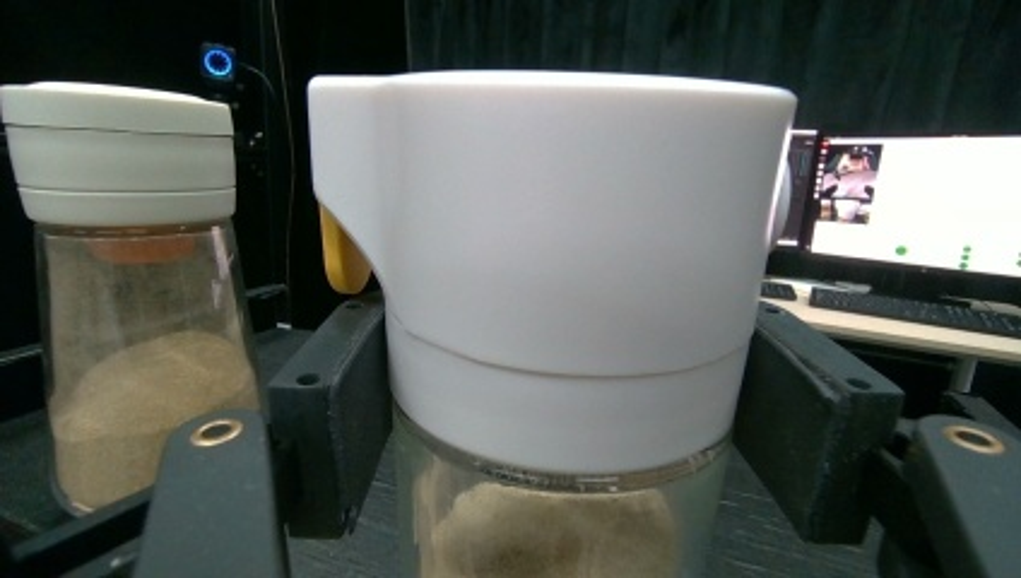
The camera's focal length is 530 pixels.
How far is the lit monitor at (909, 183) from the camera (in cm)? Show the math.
True size ≈ 33.8 cm
Opposite edges: (909, 138), (909, 263)
Apparent size = 263 - 138 = 125 px
Distance from the camera = focal length * true size / apparent size = 530 * 33.8 / 125 = 143.3 cm
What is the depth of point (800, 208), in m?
1.538
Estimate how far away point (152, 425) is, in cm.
14.5
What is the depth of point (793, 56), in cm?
238.1
